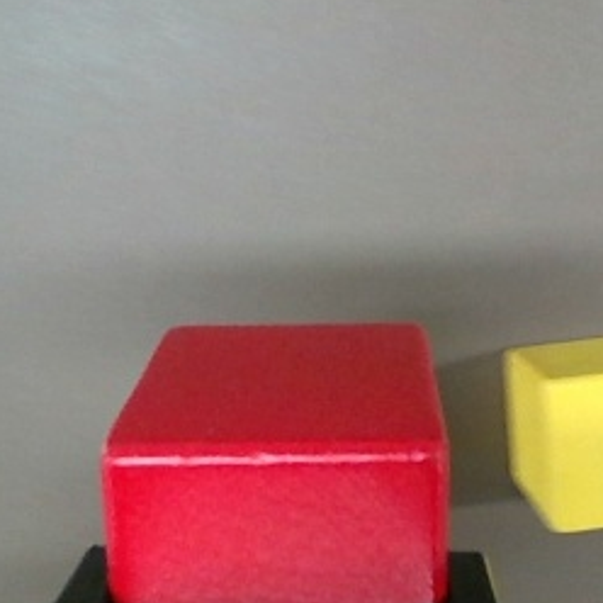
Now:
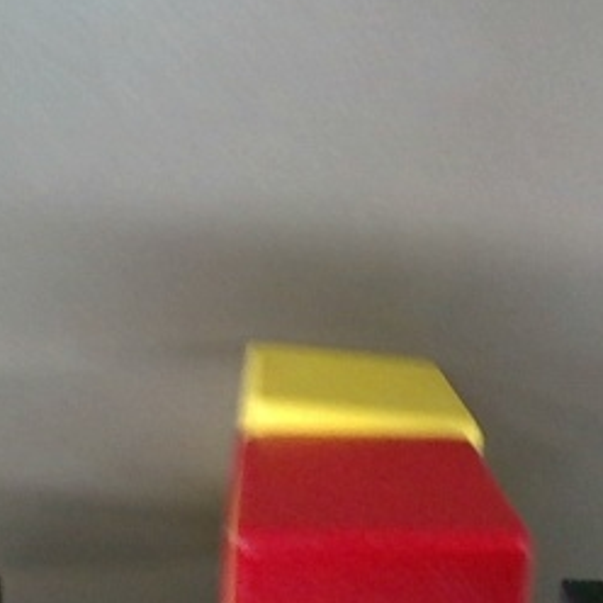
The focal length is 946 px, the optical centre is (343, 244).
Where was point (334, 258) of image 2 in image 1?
[554, 275]
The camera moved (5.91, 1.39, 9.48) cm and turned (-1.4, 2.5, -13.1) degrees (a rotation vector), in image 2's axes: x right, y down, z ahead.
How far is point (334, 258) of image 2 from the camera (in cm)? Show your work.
Same point in image 1: (554, 275)
Lens distortion: small
With the camera's turn undone = (554, 275) rotated by (1.4, -2.5, 13.1) degrees = (501, 294)
Disparity in x = 501 - 334 = 167 px
Pixels from centre = 501 - 343 = 158 px
Depth = (focal length · move right - pixels from centre · move ahead) / disparity = (946 · 5.91 - 158 · 9.48) / 167 = (5590.86 - 1497.84) / 167 = 4093.02 / 167 = 24.5 cm
